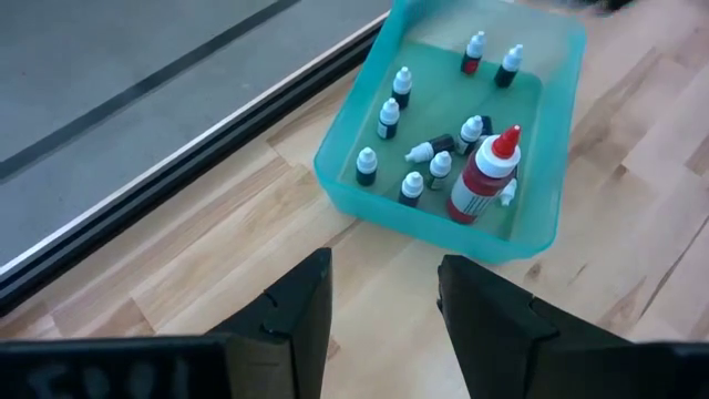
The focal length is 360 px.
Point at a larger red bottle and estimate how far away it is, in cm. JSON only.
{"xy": [485, 176], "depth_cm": 25.7}
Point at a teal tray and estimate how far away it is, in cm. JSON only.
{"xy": [429, 28], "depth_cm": 41.0}
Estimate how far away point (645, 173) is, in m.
0.352
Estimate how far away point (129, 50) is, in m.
1.586
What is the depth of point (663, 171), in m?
0.352
